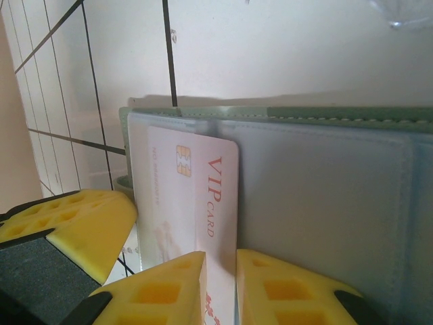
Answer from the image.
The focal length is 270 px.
(1) From the camera's viewpoint, is the VIP card @ x=193, y=196 closer in than the spot at pixel x=84, y=129?
Solution: Yes
(2) From the camera's viewpoint, is the spot at pixel x=84, y=175 closer in than the spot at pixel x=25, y=98?
Solution: Yes
(3) What is the true 3D distance from the VIP card @ x=193, y=196 to the spot at pixel x=84, y=175? Don't use digits.
Solution: Eight inches
(4) What's the distance to the spot at pixel x=261, y=137 from the camera position? Don't use digits.
Solution: Three inches
